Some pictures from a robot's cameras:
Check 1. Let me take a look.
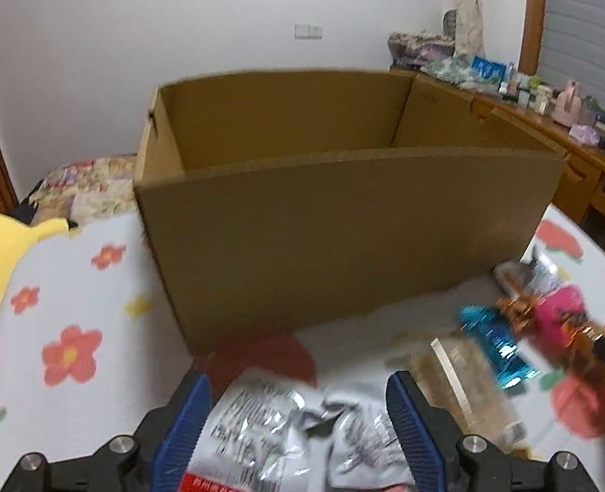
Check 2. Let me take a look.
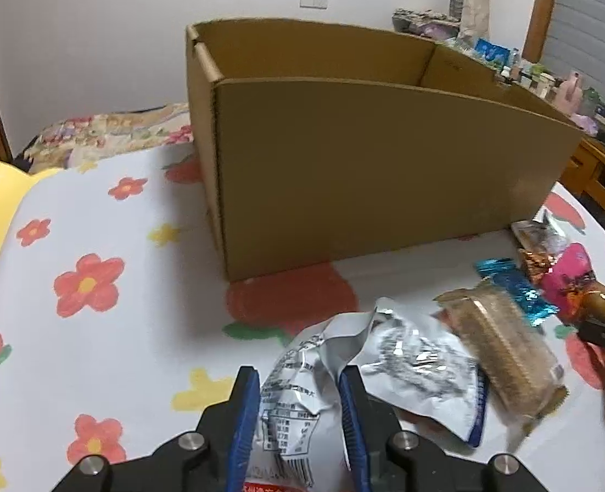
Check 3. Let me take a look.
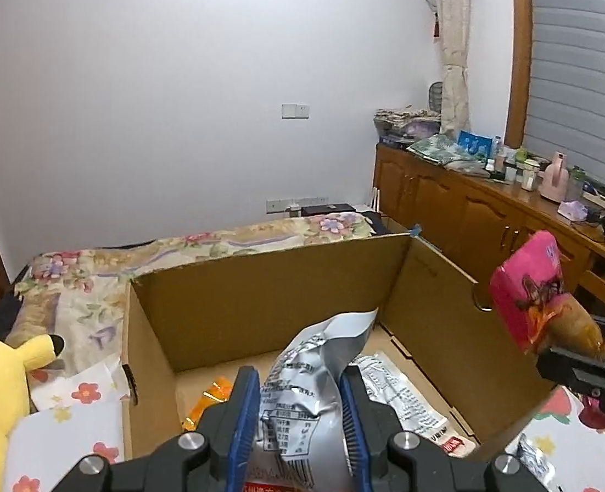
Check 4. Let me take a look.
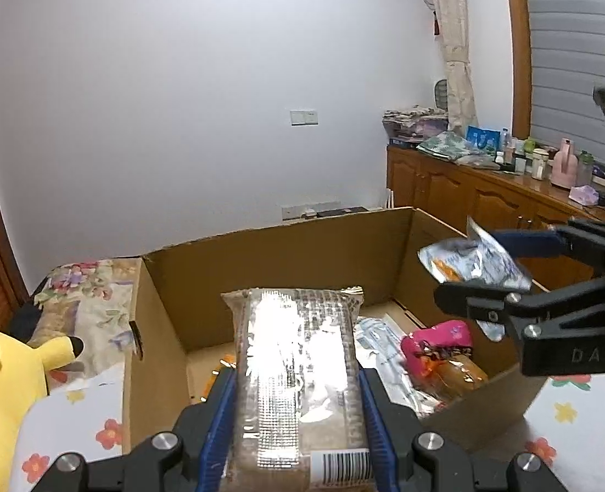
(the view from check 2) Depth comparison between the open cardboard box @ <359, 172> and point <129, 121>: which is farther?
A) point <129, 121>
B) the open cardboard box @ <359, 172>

A)

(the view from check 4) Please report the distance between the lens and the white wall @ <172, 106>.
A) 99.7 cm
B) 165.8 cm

B)

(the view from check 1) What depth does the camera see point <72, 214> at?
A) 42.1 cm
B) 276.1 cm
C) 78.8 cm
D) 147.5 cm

C)

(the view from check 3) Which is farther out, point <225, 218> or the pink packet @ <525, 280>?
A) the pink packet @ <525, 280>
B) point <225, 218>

B)

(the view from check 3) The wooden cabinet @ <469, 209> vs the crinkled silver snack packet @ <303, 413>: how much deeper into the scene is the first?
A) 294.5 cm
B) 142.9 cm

B)

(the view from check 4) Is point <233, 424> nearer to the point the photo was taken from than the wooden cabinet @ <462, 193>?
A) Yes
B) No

A)

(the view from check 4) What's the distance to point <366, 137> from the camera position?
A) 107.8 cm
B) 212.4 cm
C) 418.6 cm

B)

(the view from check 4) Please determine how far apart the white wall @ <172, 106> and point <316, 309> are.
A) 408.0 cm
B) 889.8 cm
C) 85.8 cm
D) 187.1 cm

D)

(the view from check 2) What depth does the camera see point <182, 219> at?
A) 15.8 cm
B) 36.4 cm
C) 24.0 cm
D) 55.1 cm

C)

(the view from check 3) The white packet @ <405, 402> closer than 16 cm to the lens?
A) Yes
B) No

B)

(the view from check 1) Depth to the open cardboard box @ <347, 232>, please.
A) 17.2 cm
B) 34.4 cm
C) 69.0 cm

A)

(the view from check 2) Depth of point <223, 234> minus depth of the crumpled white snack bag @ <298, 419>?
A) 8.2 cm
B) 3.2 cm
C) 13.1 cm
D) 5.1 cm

A)

